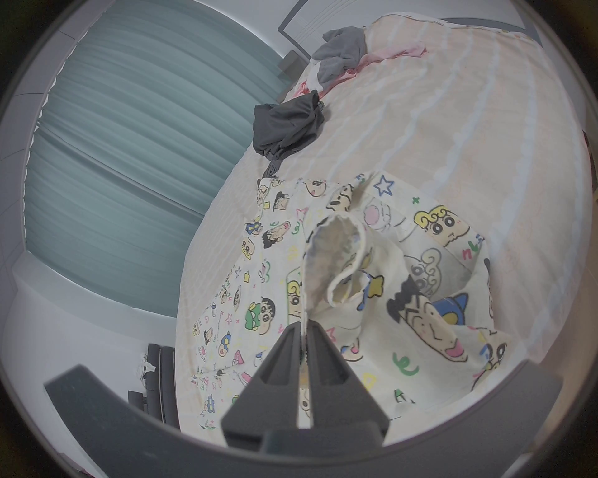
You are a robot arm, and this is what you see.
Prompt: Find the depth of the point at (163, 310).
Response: About 167.9cm.

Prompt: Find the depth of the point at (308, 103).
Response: About 30.9cm.

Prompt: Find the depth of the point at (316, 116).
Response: About 33.2cm.

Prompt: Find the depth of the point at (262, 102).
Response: About 117.2cm.

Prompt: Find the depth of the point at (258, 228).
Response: About 33.3cm.

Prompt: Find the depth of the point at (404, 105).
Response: About 18.4cm.

